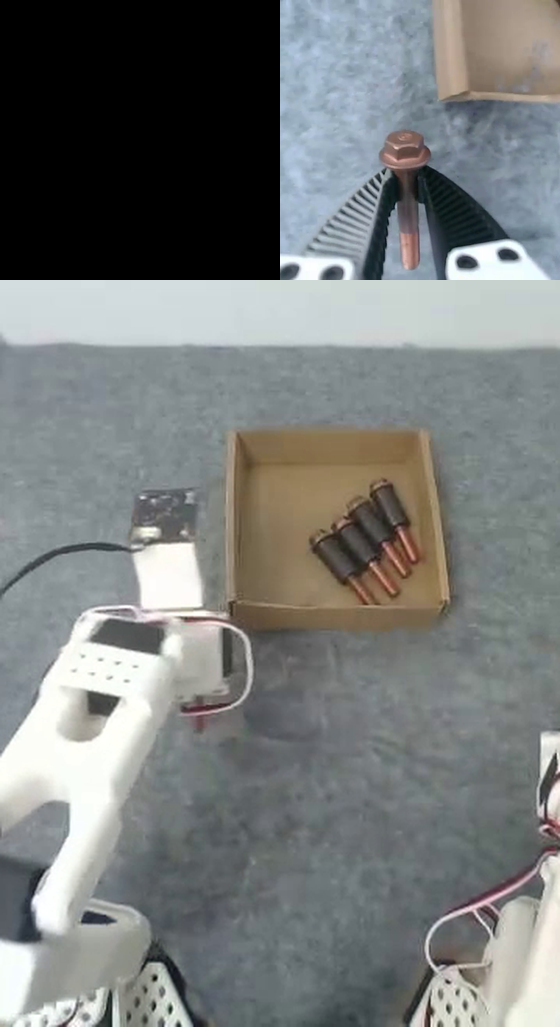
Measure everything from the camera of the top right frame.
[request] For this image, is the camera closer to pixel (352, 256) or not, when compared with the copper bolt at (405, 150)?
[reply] Yes
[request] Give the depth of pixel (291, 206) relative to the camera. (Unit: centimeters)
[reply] 15
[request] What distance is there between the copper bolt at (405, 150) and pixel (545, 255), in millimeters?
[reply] 112
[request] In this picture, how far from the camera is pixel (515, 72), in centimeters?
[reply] 15
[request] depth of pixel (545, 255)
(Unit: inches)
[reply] 6
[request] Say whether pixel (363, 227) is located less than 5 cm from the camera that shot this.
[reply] No
